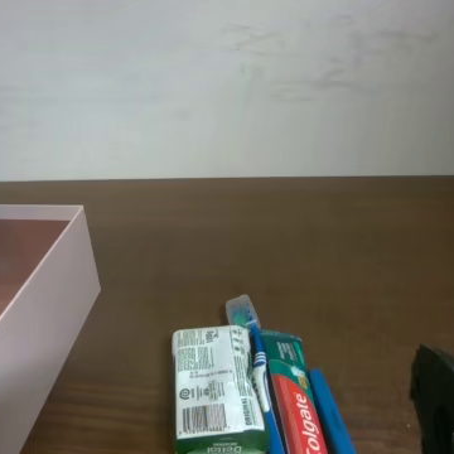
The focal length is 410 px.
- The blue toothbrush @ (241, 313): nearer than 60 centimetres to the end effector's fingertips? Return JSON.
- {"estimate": true}
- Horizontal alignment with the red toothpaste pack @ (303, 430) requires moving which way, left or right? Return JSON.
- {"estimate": "right"}
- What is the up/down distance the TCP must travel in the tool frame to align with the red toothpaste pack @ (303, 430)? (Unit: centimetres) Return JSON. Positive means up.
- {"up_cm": -14.1}
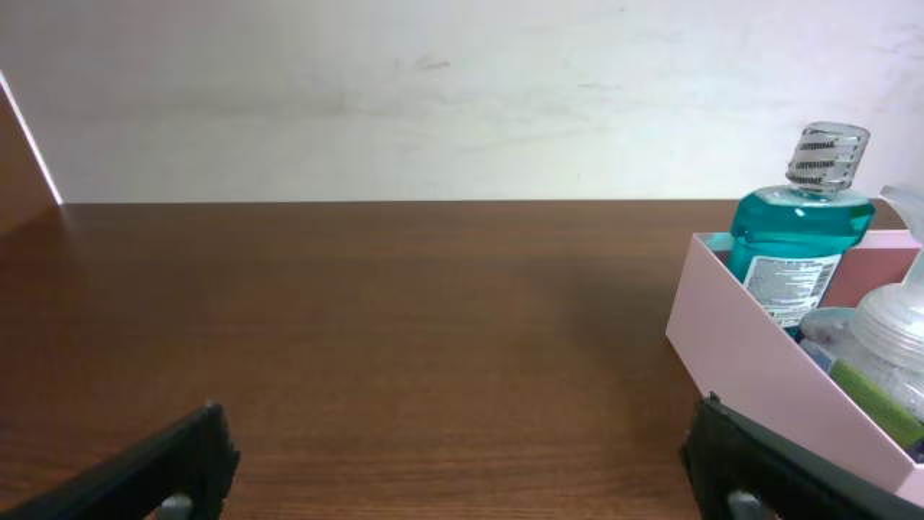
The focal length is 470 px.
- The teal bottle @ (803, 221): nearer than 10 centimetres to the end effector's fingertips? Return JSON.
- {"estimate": false}
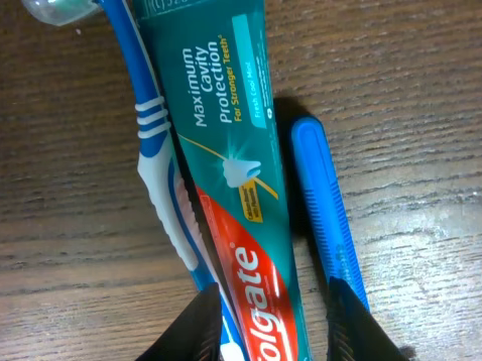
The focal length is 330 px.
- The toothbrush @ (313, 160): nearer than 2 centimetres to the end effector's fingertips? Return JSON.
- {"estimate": false}
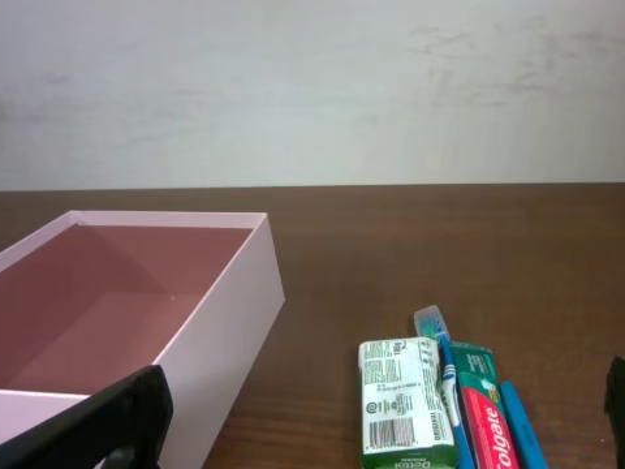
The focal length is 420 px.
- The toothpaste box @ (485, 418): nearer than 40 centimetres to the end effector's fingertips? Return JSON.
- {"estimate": true}
